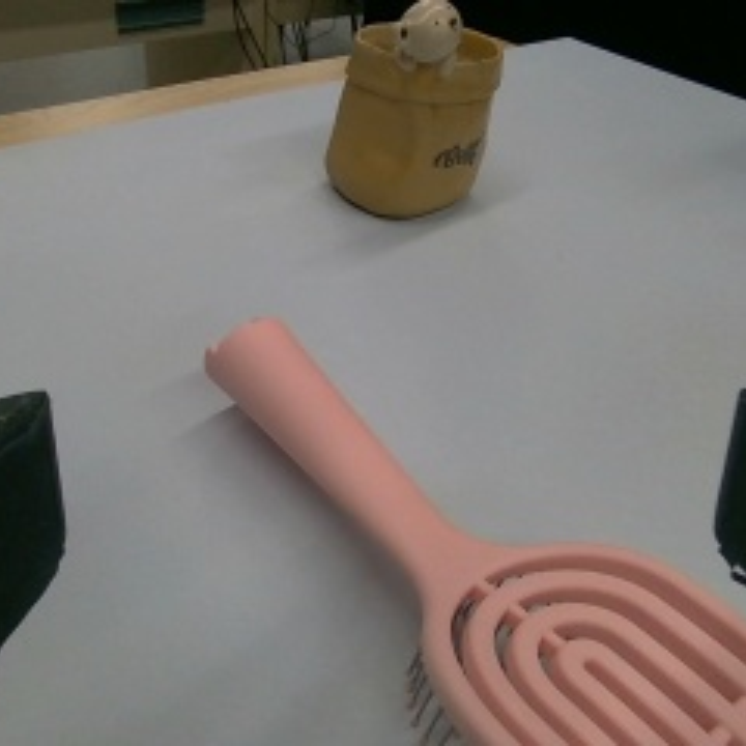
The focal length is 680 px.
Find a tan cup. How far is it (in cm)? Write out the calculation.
Location: (405, 147)
Opposite edges: (338, 103), (484, 136)
Apparent span = sqrt((484 - 338)**2 + (136 - 103)**2) = 150 px
Physical span ~ 7.5 cm
Distance = focal length * physical span / apparent span = 680 * 7.5 / 150 = 34.0 cm
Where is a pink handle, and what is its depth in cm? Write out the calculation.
Location: (265, 368)
Opposite edges: (230, 333), (444, 554)
Apparent span = sqrt((444 - 230)**2 + (554 - 333)**2) = 308 px
Physical span ~ 9.3 cm
Distance = focal length * physical span / apparent span = 680 * 9.3 / 308 = 20.5 cm
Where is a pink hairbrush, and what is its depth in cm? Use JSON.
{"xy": [579, 651], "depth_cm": 14.8}
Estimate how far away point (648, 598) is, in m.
0.16
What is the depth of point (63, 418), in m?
0.23
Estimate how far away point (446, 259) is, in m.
0.33
